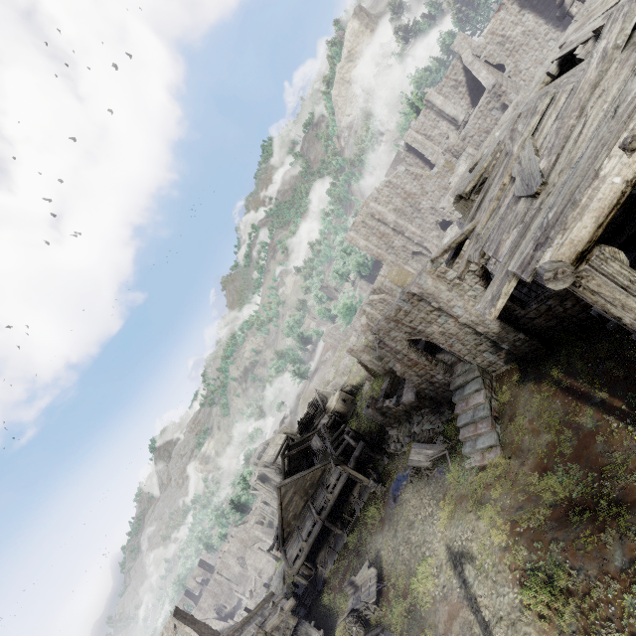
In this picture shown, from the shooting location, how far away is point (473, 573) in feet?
44.2

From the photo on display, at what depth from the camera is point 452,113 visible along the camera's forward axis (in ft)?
114

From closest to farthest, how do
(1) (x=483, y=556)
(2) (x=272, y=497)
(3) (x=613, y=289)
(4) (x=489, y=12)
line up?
(3) (x=613, y=289)
(1) (x=483, y=556)
(2) (x=272, y=497)
(4) (x=489, y=12)

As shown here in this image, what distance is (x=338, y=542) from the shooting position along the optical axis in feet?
85.7

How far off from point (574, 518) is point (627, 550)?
6.86ft

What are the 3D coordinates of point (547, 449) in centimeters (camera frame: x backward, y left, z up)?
(-1401, -1009, -580)

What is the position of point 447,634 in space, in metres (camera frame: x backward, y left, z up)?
(-13.03, -5.31, -12.97)

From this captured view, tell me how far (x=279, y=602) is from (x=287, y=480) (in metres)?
8.20

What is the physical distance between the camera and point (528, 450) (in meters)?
14.9

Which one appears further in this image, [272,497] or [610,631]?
[272,497]

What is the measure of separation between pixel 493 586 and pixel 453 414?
9.94m

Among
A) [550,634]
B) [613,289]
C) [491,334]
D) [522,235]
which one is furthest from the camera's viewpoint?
[491,334]

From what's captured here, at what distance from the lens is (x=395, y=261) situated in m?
39.9

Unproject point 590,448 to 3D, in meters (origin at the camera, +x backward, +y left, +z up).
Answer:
(-12.34, -10.58, -5.07)

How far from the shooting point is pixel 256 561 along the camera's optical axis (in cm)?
6172

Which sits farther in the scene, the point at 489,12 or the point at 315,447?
the point at 489,12

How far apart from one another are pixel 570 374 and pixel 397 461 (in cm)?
1469

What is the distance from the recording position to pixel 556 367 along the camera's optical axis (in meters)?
15.3

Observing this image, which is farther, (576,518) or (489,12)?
(489,12)

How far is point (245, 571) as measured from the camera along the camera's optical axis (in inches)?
2675

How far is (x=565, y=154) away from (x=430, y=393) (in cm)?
2071

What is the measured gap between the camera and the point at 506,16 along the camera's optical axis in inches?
1037

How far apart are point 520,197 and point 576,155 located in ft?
3.29
